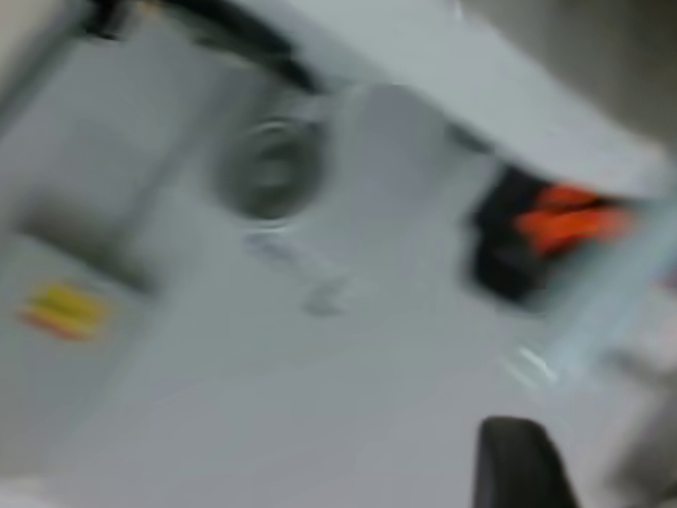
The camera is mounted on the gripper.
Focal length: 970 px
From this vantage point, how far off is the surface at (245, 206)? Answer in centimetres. 232.3
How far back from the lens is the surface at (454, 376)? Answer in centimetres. 324.5
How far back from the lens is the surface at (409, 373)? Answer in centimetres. 321.9
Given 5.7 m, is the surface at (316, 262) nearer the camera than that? yes
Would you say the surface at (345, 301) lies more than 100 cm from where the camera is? yes
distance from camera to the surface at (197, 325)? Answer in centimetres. 302.5
